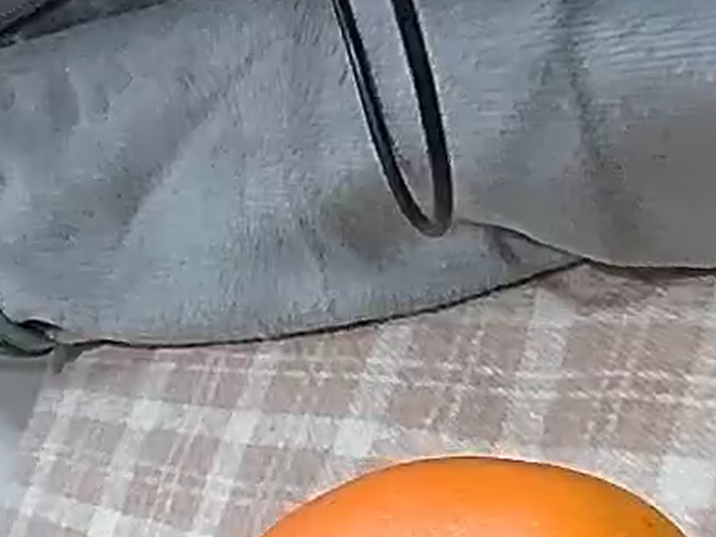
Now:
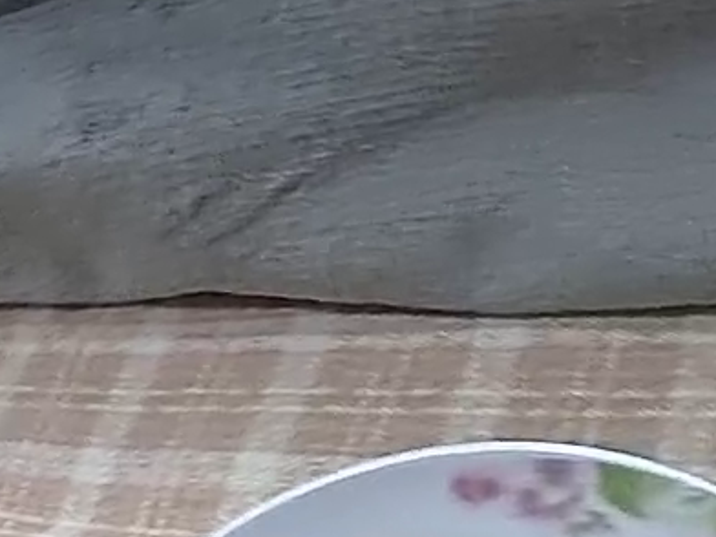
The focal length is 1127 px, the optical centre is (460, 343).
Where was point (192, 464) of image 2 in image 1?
out of view
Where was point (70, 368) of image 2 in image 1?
out of view
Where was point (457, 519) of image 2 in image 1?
out of view
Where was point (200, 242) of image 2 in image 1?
out of view
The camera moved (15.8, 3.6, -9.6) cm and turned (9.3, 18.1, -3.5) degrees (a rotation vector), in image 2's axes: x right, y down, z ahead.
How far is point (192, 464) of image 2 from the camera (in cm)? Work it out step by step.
Same point in image 1: out of view, so can't triangulate
Estimated depth ≈ 26.9 cm
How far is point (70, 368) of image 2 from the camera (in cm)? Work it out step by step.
Same point in image 1: out of view, so can't triangulate
Estimated depth ≈ 30.3 cm
